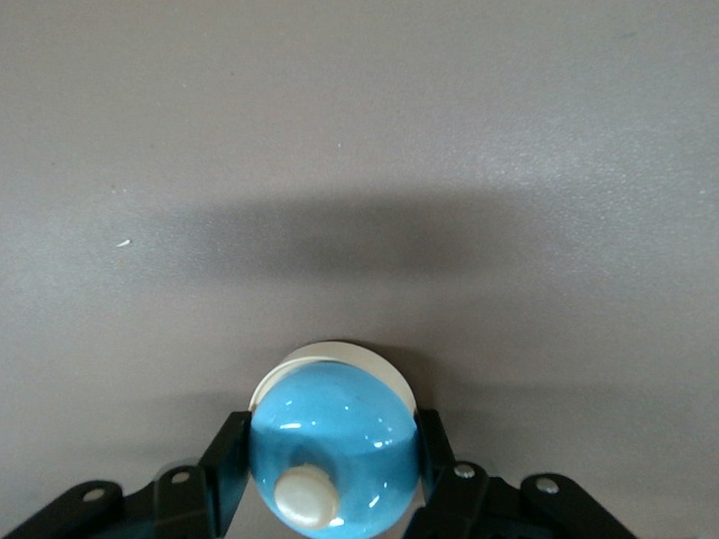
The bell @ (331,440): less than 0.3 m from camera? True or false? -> true
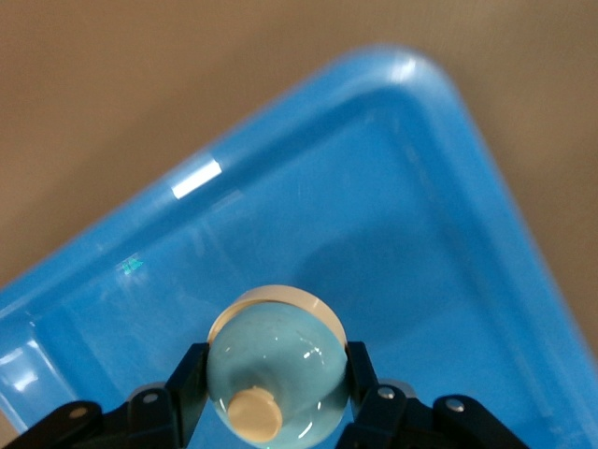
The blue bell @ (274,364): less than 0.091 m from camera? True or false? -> false
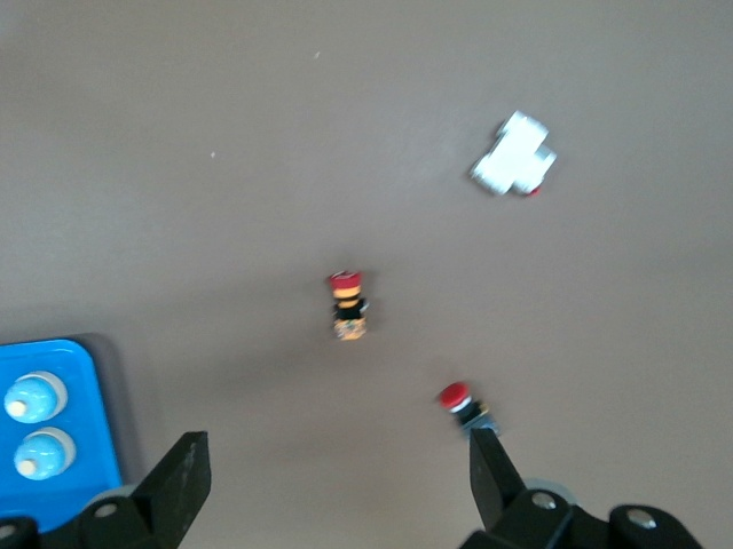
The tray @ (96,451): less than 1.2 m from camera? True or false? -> true
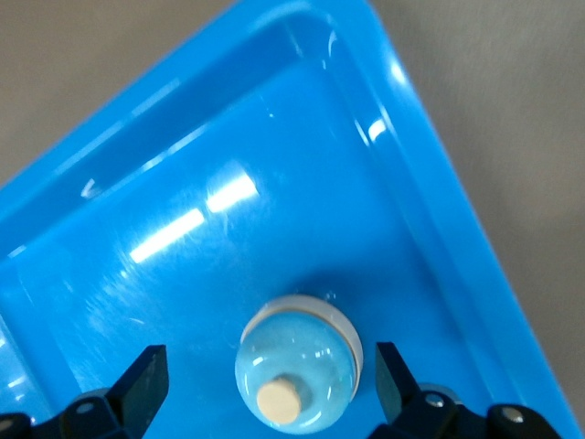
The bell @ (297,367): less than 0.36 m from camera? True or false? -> true
